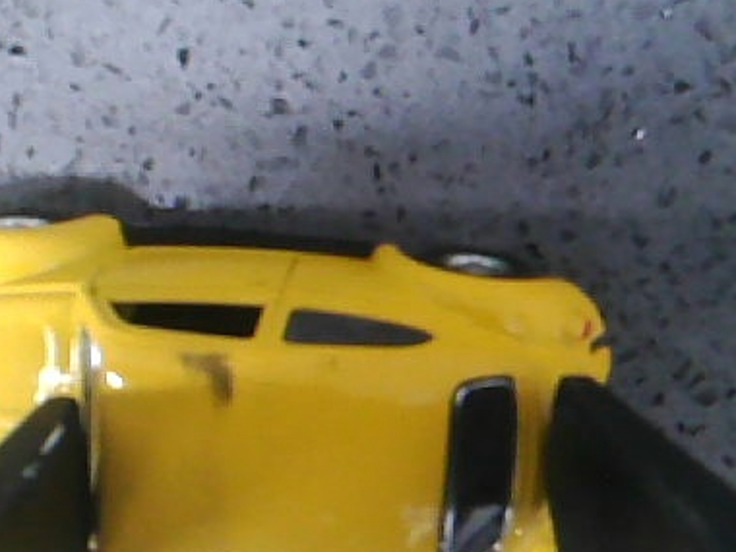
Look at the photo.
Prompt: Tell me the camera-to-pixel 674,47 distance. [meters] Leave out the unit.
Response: 0.140

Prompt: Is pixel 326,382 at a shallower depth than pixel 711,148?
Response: yes

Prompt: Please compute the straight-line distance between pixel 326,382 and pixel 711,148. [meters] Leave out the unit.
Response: 0.071

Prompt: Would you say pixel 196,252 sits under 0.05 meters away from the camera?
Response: no

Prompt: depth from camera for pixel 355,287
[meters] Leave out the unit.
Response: 0.121

